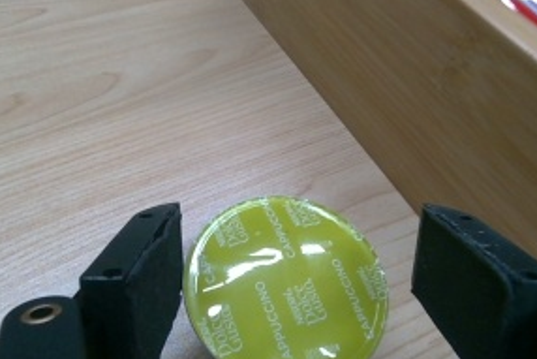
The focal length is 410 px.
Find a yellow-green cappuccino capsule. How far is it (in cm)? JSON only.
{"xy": [288, 290], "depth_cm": 8.6}
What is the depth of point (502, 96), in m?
0.116
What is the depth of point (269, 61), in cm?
21.0
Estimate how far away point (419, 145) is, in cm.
15.2
